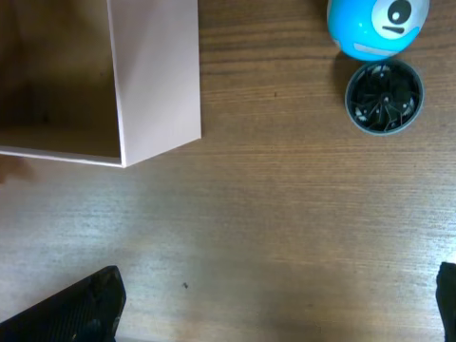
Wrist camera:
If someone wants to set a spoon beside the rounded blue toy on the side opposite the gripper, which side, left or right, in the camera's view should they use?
right
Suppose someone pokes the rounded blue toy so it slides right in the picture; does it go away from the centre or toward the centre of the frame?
away from the centre
